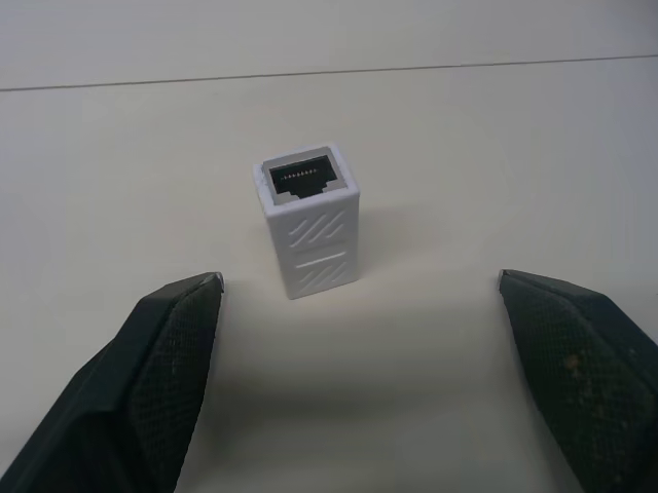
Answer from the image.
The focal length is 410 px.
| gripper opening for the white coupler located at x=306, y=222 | 20 millimetres |
